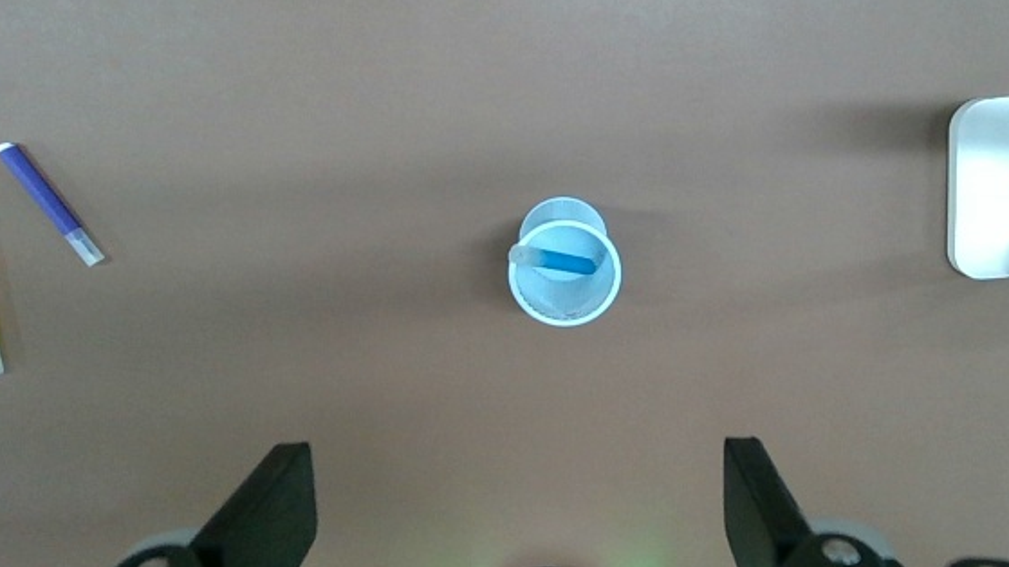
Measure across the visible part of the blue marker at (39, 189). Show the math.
Actual span ≈ 13.4 cm
Endpoints: (2, 142), (97, 263)
Span in the image = √((97 - 2)² + (263 - 142)²) = 154 px
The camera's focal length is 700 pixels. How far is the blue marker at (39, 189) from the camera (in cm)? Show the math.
Depth = focal length × actual span / span in the image = 700 × 13.4 / 154 = 60.9 cm
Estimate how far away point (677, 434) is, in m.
0.700
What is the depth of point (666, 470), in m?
0.709
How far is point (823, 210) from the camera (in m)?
0.653
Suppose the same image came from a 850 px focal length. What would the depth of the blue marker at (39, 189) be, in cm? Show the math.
Depth = focal length × actual span / span in the image = 850 × 13.4 / 154 = 74.0 cm
